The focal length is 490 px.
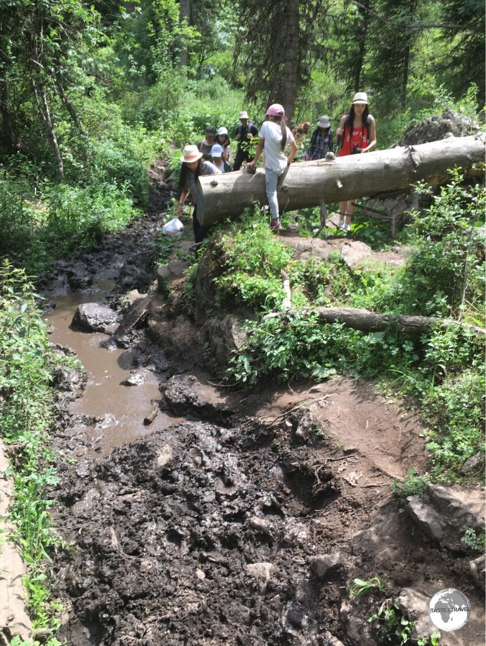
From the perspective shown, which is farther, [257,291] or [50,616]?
[257,291]

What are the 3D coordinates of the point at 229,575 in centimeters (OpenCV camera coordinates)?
(-12, 217, 418)

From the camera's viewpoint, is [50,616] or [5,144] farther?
[5,144]

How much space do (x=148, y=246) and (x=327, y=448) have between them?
302 inches

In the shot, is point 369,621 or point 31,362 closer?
point 369,621

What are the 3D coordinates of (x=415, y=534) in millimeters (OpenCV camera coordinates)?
(1262, 1549, 3564)

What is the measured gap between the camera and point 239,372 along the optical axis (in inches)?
244

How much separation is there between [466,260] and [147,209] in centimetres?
967

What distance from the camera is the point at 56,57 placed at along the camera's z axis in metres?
11.9

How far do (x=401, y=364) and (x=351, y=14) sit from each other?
13395 mm

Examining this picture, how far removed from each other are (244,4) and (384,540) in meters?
12.5

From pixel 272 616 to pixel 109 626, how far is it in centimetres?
137

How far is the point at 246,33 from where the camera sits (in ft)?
40.7

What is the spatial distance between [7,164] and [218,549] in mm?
12153

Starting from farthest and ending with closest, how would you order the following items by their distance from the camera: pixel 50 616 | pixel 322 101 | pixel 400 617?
1. pixel 322 101
2. pixel 50 616
3. pixel 400 617

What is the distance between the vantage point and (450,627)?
2.92 m

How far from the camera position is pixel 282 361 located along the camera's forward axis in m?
5.80

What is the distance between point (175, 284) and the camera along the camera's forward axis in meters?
8.48

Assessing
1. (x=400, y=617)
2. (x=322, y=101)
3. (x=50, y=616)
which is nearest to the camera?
(x=400, y=617)

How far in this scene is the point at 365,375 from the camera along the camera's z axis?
5355 mm

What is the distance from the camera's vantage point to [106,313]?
8.74 meters

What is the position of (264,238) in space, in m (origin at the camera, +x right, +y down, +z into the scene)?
(0.31, -1.24, 7.19)

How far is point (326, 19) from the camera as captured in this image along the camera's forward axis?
46.3 feet
